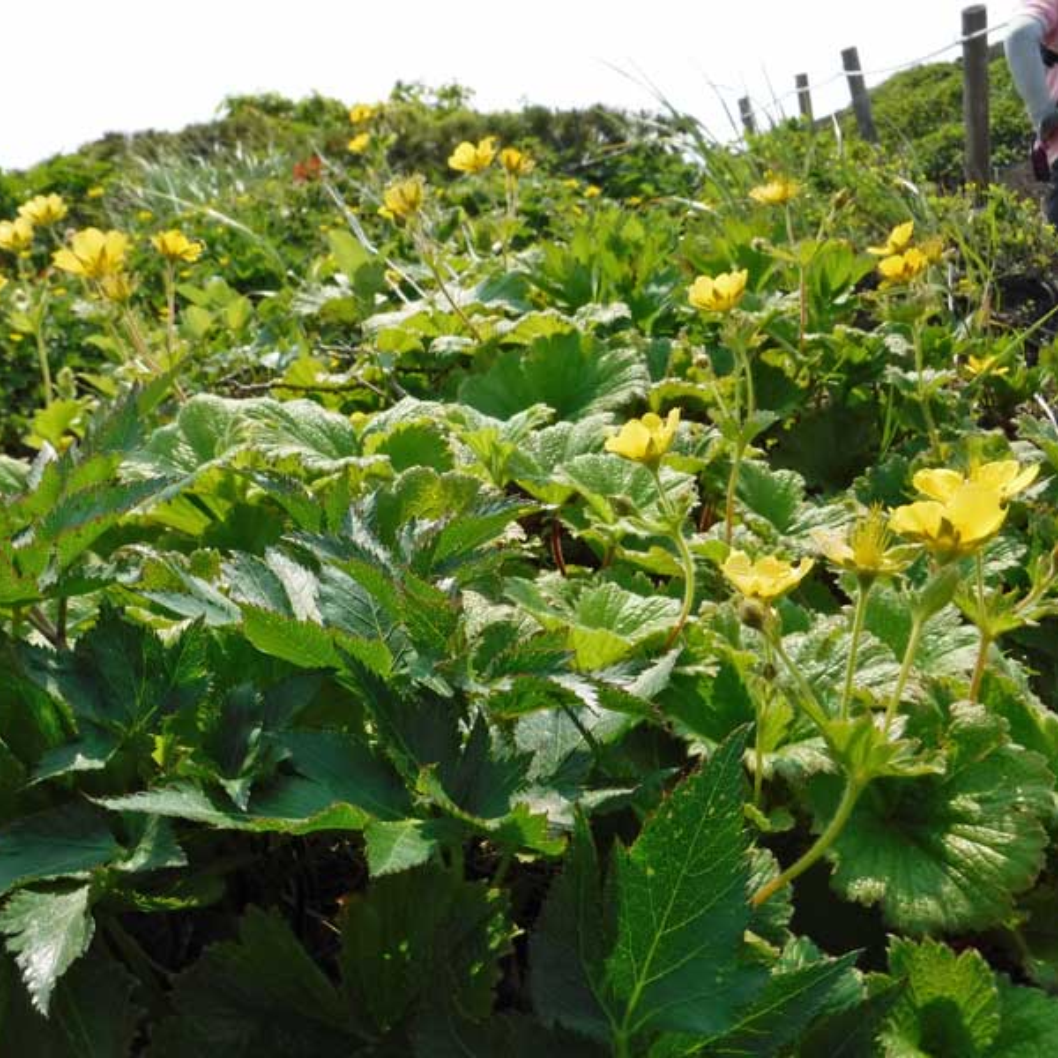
How much length does the yellow flower at <953, 521> have? A rough figure will do. Answer: 27mm.
Tell me the distance from the viewpoint to the serrated green leaf at <946, 833>. A rough figure will do. Answer: 446mm.
What gripper opening do I need for the plant stem at <854, 649>? A rough figure will do. Answer: 2mm.
Tell me the width of the green stem with hairs at <817, 845> in the real world. A rough figure will do. Answer: 4mm.
